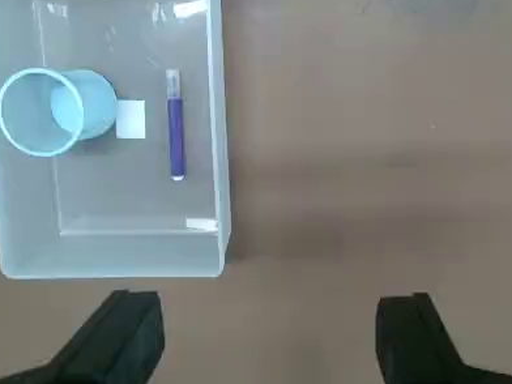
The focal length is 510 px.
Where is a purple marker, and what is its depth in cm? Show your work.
Pixel: (173, 76)
Endpoints: (173, 69), (178, 180)
Size in pixels = √((178 - 173)² + (180 - 69)²) = 111 px
Actual size ≈ 13.3 cm
Depth = focal length · actual size / size in pixels = 510 · 13.3 / 111 = 61.1 cm
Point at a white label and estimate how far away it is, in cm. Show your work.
Pixel: (132, 109)
Endpoints: (131, 101), (131, 137)
Size in pixels = 137 - 101 = 36 px
Actual size ≈ 4.4 cm
Depth = focal length · actual size / size in pixels = 510 · 4.4 / 36 = 62.3 cm
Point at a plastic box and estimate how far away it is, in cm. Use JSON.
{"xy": [94, 210], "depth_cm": 62.8}
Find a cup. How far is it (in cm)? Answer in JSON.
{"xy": [50, 109], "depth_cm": 60.8}
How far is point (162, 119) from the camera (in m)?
0.607
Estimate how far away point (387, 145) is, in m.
0.608
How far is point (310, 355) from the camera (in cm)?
65.5
